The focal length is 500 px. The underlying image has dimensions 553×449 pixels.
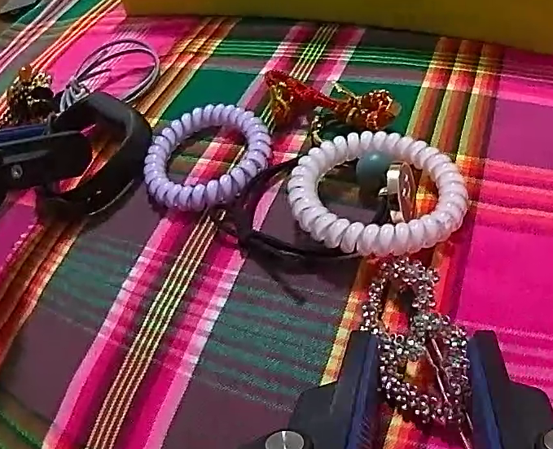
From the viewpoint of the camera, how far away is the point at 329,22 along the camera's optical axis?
24.3 cm

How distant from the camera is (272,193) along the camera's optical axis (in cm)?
17.7

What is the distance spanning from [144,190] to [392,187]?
0.328ft

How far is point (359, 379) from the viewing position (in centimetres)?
9.8

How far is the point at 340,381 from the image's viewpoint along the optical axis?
99 millimetres

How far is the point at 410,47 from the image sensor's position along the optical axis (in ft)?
0.698

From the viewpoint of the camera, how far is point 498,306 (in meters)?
0.127

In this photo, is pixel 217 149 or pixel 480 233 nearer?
pixel 480 233

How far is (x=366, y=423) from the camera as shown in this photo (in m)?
0.089

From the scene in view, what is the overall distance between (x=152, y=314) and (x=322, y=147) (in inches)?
3.06

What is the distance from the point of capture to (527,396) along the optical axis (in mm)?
84

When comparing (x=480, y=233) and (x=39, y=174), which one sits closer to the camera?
(x=480, y=233)

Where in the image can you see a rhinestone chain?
[422,335]

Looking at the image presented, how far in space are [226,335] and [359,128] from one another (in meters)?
0.088

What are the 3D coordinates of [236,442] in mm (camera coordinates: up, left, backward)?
(-57, 13, -124)

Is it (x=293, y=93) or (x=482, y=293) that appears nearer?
(x=482, y=293)

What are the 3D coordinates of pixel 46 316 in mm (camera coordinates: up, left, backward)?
(-32, 87, -169)

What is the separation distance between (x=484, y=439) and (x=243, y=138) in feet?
0.497
